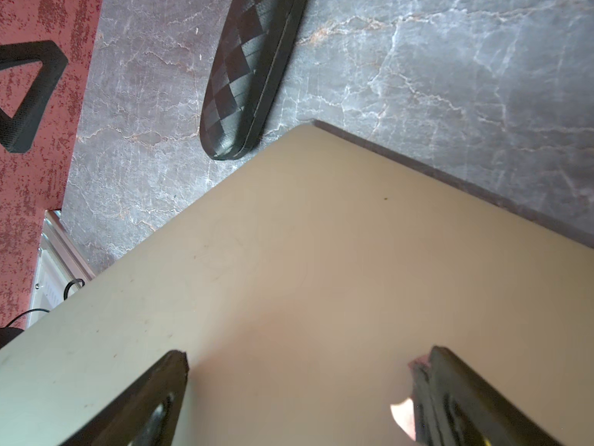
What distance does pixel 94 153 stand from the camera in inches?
15.79

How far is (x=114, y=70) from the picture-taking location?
0.368 meters

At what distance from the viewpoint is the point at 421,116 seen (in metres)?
0.170

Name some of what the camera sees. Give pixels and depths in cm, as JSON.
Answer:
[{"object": "lid", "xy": [337, 251], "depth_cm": 13.8}]

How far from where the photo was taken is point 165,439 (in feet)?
0.281

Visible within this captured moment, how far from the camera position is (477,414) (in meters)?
0.068

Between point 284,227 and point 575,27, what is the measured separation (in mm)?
185

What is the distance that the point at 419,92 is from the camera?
170 millimetres

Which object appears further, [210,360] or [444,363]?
[210,360]

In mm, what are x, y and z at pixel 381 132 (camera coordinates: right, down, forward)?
(61, -61, 183)

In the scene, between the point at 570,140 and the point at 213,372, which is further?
the point at 570,140

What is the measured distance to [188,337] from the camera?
11.3 cm

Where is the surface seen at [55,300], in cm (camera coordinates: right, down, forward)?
(-42.7, 12.8, 46.8)

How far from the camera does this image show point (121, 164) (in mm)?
362

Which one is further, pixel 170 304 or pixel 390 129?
pixel 390 129

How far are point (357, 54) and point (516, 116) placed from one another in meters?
0.112

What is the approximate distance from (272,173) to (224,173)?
0.111m

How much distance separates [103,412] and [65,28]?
577 millimetres
